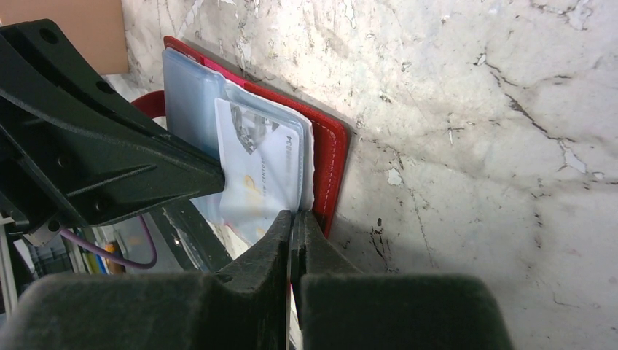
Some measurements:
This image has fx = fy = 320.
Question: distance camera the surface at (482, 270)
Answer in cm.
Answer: About 9.5 cm

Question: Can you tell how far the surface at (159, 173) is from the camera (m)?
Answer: About 0.165 m

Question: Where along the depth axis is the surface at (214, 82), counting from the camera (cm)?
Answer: About 16.7 cm

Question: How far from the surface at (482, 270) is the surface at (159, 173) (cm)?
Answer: About 15.2 cm

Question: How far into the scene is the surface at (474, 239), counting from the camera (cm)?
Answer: About 9.5 cm

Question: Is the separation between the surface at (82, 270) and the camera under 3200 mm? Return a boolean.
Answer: True

